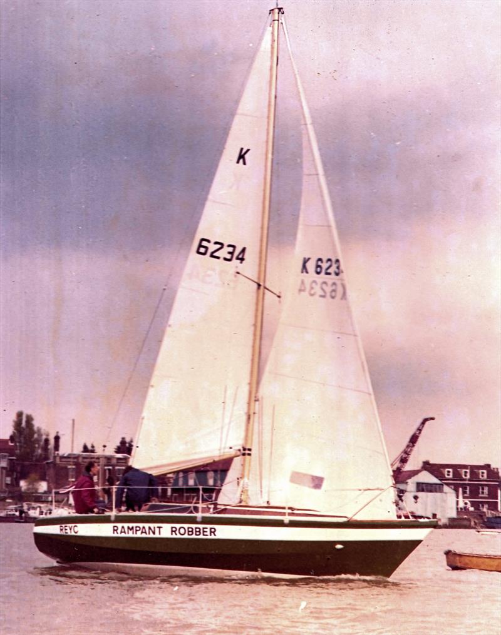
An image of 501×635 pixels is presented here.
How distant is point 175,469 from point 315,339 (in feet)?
12.0

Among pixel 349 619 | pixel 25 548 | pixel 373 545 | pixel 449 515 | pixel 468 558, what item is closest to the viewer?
pixel 349 619

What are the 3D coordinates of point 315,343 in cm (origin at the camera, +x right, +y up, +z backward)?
(122, -48, -1967)

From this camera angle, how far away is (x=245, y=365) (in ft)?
66.1

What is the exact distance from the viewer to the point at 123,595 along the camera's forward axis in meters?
17.2

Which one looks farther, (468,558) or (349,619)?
(468,558)

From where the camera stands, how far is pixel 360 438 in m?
19.1

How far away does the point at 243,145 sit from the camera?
20.8 metres

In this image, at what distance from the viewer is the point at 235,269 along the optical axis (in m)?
20.5

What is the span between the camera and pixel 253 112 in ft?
68.3

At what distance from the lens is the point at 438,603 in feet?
59.3

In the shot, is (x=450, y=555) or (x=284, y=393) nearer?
(x=284, y=393)

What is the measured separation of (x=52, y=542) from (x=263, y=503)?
13.6 feet

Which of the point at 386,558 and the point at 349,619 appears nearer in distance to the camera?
the point at 349,619

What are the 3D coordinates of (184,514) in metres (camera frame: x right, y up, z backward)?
(-1.16, -3.46, -18.38)

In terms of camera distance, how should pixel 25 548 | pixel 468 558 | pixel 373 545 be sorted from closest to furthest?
1. pixel 373 545
2. pixel 468 558
3. pixel 25 548

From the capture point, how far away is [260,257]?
20.2m

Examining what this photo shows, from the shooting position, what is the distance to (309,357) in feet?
64.3

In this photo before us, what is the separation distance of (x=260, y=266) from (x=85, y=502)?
18.3 ft

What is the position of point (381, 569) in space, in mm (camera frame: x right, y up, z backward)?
(2310, -4465, -18531)

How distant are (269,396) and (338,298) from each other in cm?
227

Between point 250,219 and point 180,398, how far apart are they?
12.4 ft

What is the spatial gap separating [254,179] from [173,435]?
5.28 meters
